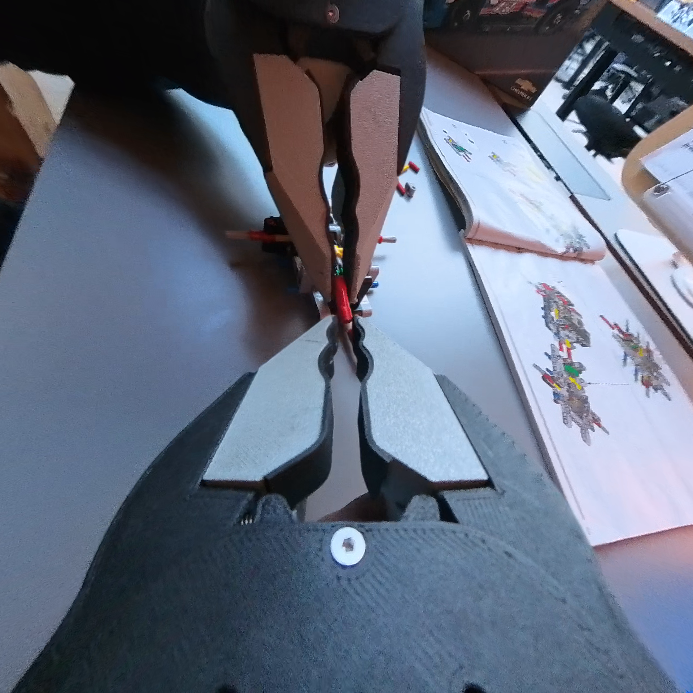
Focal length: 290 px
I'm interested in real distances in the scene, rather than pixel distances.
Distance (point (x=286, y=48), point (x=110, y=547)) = 18 cm.
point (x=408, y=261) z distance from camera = 26 cm.
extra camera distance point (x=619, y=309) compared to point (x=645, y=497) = 11 cm.
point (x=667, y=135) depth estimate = 32 cm.
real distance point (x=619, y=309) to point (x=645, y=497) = 20 cm.
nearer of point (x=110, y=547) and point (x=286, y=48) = Point (x=110, y=547).
